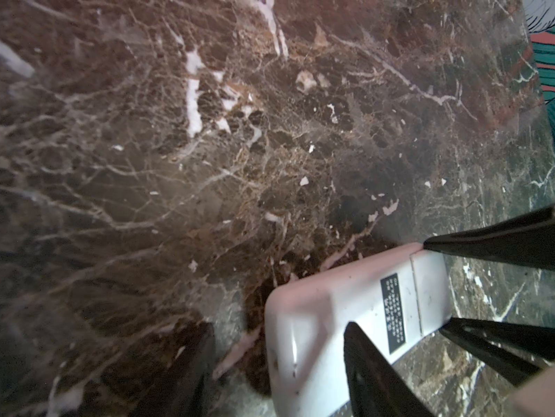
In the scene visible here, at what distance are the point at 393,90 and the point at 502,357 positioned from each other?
178 mm

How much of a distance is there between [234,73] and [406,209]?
0.502 feet

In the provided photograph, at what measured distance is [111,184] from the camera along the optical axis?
0.285 feet

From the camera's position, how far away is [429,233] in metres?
0.195

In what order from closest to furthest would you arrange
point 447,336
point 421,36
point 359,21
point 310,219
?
1. point 310,219
2. point 447,336
3. point 359,21
4. point 421,36

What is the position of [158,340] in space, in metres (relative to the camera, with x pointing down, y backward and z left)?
(0.047, -0.090, 0.045)

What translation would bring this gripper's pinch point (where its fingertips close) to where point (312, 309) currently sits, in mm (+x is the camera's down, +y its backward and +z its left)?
(-7, -9, -17)

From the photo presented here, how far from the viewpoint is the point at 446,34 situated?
25.5 cm

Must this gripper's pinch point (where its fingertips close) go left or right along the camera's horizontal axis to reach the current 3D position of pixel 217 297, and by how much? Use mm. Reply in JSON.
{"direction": "left", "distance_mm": 25}

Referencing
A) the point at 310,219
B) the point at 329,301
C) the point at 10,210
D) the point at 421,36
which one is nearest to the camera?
the point at 10,210

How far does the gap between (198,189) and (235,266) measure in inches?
1.42

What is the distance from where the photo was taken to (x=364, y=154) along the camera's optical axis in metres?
0.163

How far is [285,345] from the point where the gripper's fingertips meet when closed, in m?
0.006

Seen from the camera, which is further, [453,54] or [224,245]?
[453,54]

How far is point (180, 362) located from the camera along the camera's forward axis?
0.242 feet

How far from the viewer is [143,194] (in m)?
0.092

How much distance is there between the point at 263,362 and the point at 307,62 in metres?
0.158

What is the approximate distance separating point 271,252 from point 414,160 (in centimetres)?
15.2

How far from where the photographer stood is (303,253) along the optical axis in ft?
0.421

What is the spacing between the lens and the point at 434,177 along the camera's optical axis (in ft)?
0.685

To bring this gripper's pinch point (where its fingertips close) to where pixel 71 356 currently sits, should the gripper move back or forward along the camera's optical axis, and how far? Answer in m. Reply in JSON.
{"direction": "back", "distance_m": 0.018}

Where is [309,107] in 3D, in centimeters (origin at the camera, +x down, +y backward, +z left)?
(-5.8, -14.1, -1.9)

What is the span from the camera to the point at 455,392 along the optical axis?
0.190 m

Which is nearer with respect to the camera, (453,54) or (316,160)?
(316,160)

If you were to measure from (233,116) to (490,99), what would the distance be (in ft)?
1.208

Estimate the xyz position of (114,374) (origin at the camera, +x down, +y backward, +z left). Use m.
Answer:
(0.054, -0.083, 0.057)
